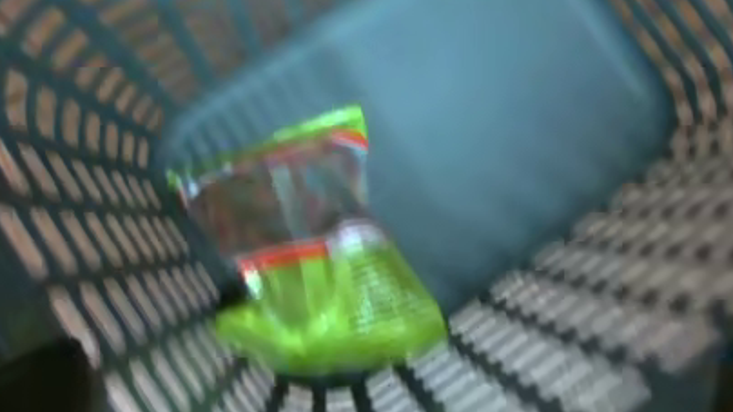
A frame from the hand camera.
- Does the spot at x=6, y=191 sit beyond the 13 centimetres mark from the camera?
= yes
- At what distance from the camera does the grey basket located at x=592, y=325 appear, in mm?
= 271
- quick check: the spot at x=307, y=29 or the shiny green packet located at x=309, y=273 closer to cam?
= shiny green packet located at x=309, y=273
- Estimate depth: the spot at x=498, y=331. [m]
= 0.329
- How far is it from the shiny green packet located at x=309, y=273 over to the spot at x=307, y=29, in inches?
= 7.1
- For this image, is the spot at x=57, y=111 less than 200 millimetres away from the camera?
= no
